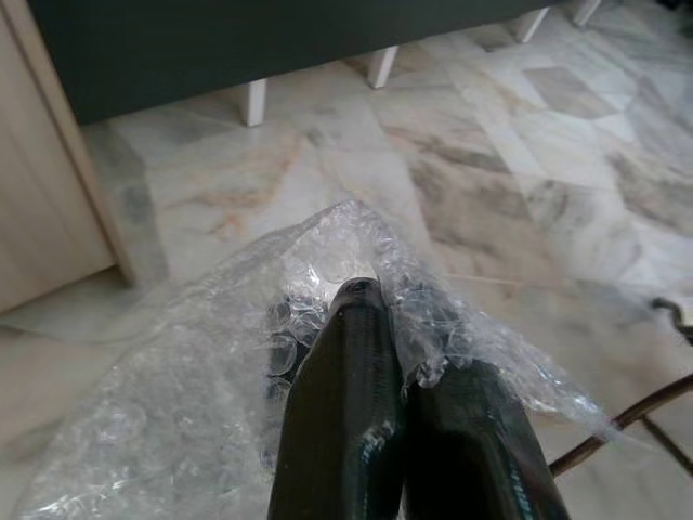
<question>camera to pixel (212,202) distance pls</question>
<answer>0.892 meters</answer>
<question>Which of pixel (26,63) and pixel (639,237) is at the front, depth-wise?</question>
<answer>pixel (26,63)</answer>
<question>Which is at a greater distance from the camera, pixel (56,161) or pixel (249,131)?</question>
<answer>pixel (249,131)</answer>
